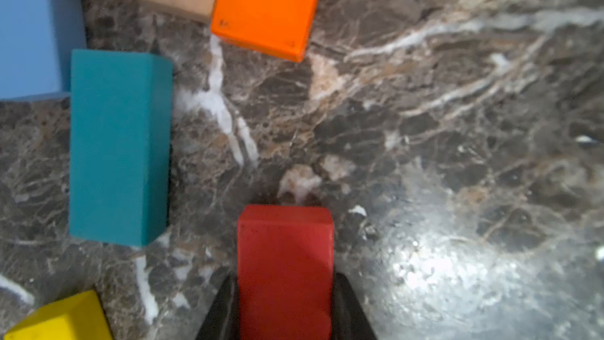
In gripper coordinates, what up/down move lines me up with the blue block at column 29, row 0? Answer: 8.3 centimetres up
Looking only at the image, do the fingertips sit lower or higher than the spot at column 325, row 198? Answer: lower
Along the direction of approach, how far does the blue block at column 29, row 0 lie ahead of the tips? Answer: approximately 3.8 centimetres
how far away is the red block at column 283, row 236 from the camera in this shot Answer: approximately 8.2 centimetres
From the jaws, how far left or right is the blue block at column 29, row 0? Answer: 8.3 centimetres to the left
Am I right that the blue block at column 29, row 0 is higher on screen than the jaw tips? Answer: yes
